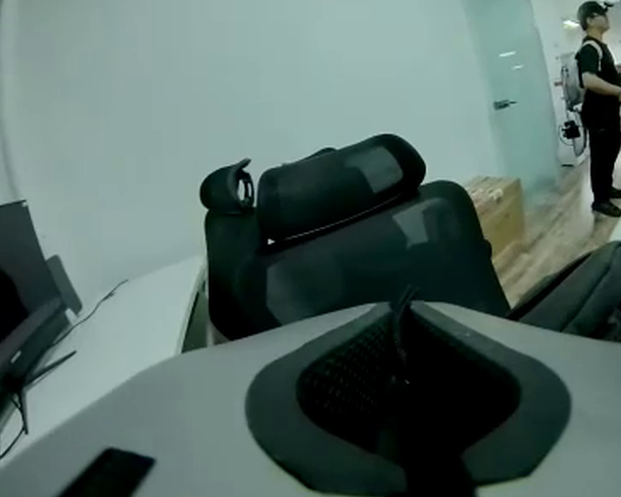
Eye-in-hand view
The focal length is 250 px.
What's the z-distance of the point at [321, 297] from the camera?

Estimated at 1.6 feet.

is the point at [389, 97] behind the point at [545, 168] depth-wise

Nope.

How far back from the lens is the point at [470, 95]?

The depth is 5.2 feet.

The point at [469, 167] and the point at [389, 97]: distance?

Around 3.1 feet, point to point.

camera to the point at [572, 189] distance pls

5.7 feet from the camera.

For this image, determine the depth of the point at [469, 167].

Maybe 5.8 feet.

What's the z-distance of the point at [506, 231] from the camera?

Maybe 5.2 feet.

Measure how far the point at [470, 95] and the point at [321, 297] are from each other.

It's about 7.0 feet.

